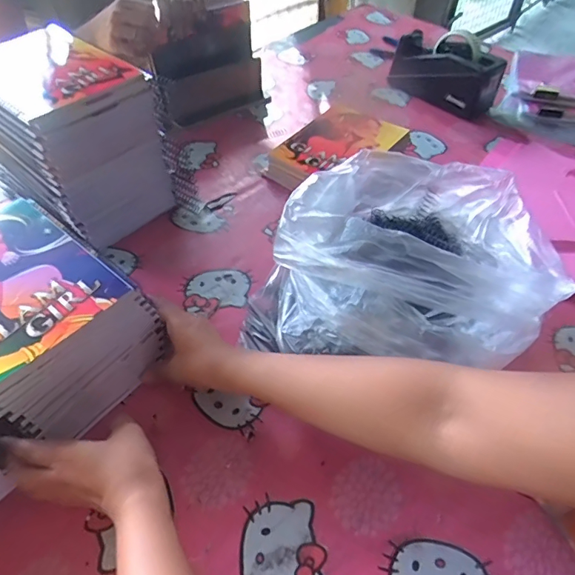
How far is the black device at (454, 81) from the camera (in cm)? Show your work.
Endpoints: (397, 45), (498, 90)
Real size ≈ 21.2 cm
Size in pixels = √((498 - 397)² + (90 - 45)²) = 111 px
Focal length ≈ 450 px
Distance from the camera = focal length · real size / size in pixels = 450 · 21.2 / 111 = 85.9 cm
